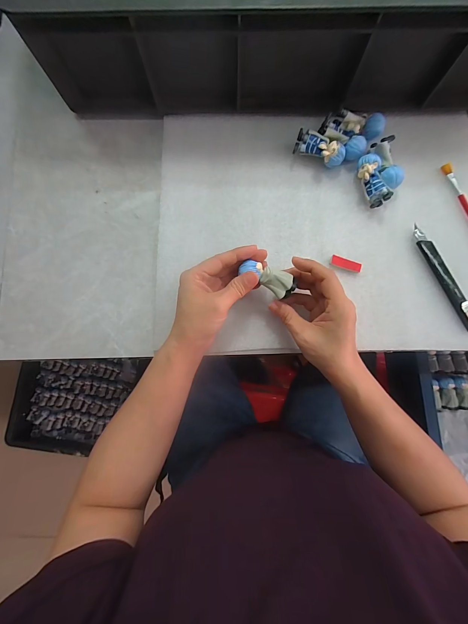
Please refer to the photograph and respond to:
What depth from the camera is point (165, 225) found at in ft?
1.119

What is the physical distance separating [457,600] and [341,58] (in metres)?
0.501

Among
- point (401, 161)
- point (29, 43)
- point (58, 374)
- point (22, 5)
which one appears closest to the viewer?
point (22, 5)

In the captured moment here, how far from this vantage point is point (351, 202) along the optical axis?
35.4 cm

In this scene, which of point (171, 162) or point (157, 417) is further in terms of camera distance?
point (171, 162)

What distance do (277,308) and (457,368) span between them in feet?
1.556

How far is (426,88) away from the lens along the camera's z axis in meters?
0.344

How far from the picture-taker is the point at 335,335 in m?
0.271

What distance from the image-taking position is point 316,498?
244 mm

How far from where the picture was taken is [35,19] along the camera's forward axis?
0.265 meters

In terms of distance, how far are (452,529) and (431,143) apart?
1.461 feet

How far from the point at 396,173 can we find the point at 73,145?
416 mm

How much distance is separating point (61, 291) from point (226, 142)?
0.284 meters

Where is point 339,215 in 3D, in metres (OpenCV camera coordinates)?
(0.134, -0.124, 0.351)

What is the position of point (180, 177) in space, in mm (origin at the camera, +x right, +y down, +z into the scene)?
(-69, -175, 356)

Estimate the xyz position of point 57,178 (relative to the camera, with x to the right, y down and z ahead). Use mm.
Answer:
(-230, -173, 358)

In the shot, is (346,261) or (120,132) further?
(120,132)

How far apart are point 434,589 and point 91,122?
1.894ft

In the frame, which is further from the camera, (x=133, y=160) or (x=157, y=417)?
(x=133, y=160)

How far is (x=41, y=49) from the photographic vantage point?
0.971 ft

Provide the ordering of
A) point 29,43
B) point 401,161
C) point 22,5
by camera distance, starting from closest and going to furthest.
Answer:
1. point 22,5
2. point 29,43
3. point 401,161

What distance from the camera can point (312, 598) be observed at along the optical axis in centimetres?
16.7

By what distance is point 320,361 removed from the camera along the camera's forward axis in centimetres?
28.0
